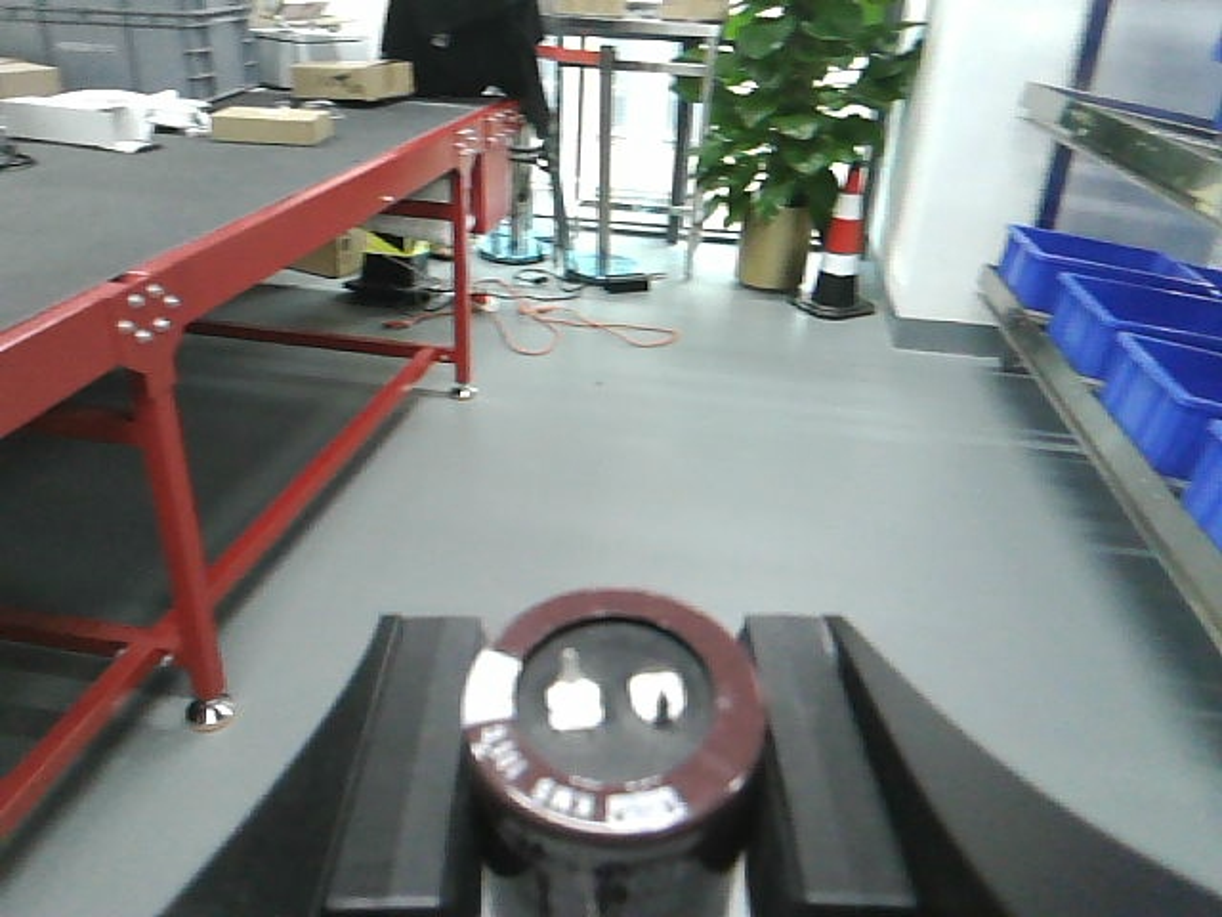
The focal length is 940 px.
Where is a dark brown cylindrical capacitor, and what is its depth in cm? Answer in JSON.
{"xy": [611, 717], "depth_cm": 9.1}
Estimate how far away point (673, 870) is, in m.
0.087
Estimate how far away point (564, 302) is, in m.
3.351
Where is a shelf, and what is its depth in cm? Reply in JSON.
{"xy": [1117, 470], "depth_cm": 179.3}
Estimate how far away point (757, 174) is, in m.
3.405
